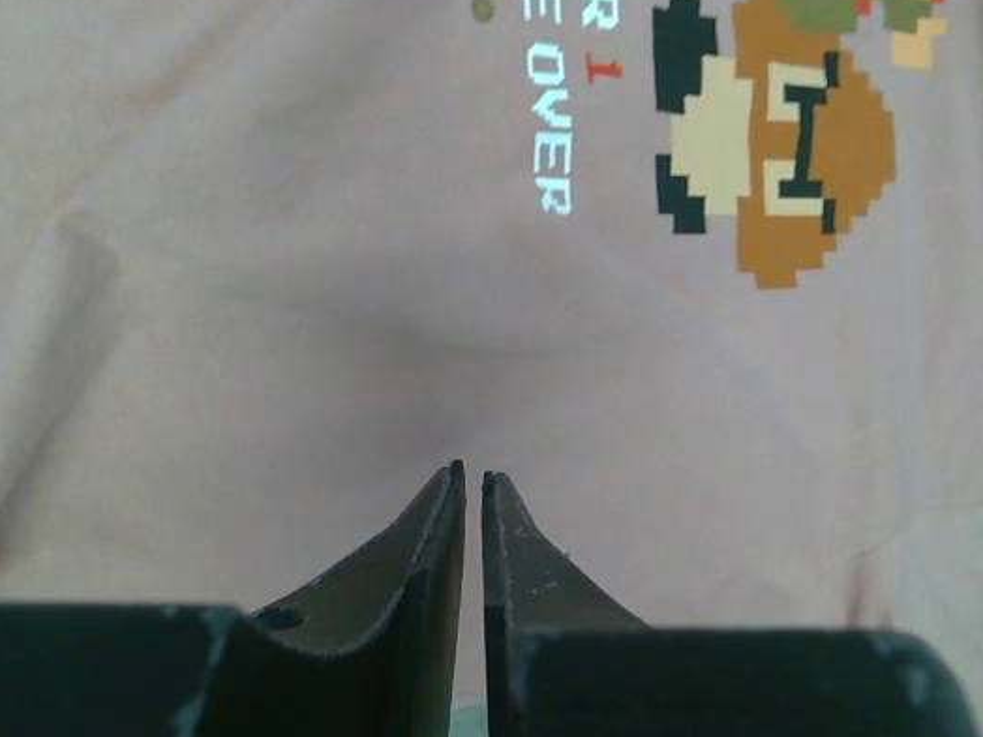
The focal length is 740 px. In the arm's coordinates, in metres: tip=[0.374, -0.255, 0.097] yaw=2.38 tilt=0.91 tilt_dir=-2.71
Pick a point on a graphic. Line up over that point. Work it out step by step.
Graphic: at (781, 130)
Where the gripper would land: (369, 443)
Error right in the picture ≈ 0.155 m
Error up in the picture ≈ 0.113 m
Picture right, in the arm's axes = (cos(yaw), sin(yaw)) = (cos(2.38), sin(2.38)) = (-0.724, 0.690)
Picture up, in the arm's axes = (-sin(yaw), cos(yaw)) = (-0.690, -0.724)
Move = error right × picture right + error up × picture up = 0.155 × (-0.724, 0.690) + 0.113 × (-0.690, -0.724) = (-0.190, 0.025) m
New position = tip + move = (0.374, -0.255) + (-0.190, 0.025) = (0.184, -0.230) m
Length of the move = √((-0.190)² + 0.025²) = 0.192 m
Lined up before the move (within 0.02 m)? 0.192 ≥ 0.02, so no
